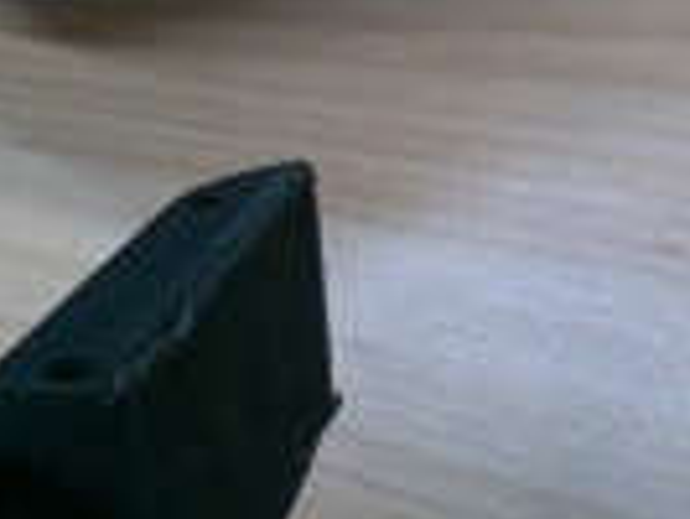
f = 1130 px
What's the camera's distance to the spot at x=101, y=345?
[a] 76 mm
[b] 54 mm
a
What distance is the spot at x=490, y=7 from the camera at?
[a] 349 mm
[b] 166 mm
[c] 115 mm
[d] 241 mm
b
distance from the spot at x=230, y=407 to the spot at x=490, y=7?
[a] 99 mm
[b] 57 mm
a
i need the depth for the spot at x=199, y=121
[a] 565 mm
[b] 307 mm
[c] 167 mm
c
What distance separates the spot at x=438, y=381 from the camera?
[a] 276 mm
[b] 138 mm
[c] 69 mm
b
Is the spot at x=552, y=376 more distant from the camera than 300 mm?
[a] Yes
[b] No
b
how far between the spot at x=199, y=121 and the spot at x=552, y=376
[a] 64 mm
[b] 285 mm
[c] 135 mm
[d] 601 mm
a
